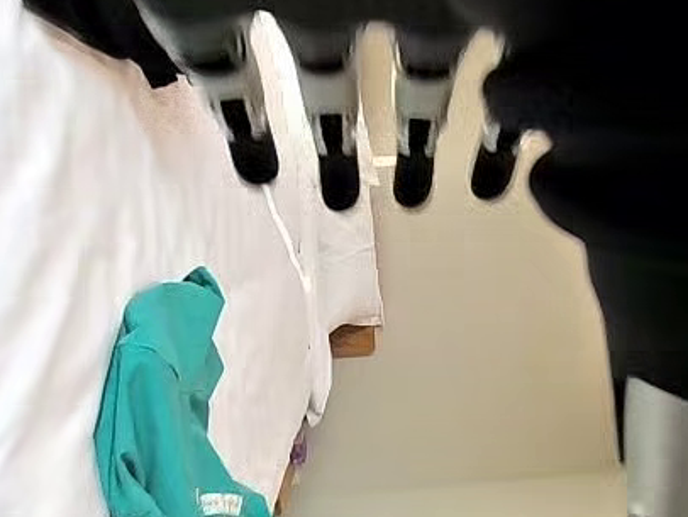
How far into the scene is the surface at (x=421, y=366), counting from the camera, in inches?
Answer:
about 57.0 in
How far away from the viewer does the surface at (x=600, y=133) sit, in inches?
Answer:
about 2.5 in
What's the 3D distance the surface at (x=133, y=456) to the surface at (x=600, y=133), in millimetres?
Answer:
about 390 mm
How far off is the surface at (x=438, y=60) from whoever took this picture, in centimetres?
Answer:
about 11.6 cm
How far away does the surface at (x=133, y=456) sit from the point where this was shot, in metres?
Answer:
about 0.379 m
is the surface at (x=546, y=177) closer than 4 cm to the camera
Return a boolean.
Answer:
false
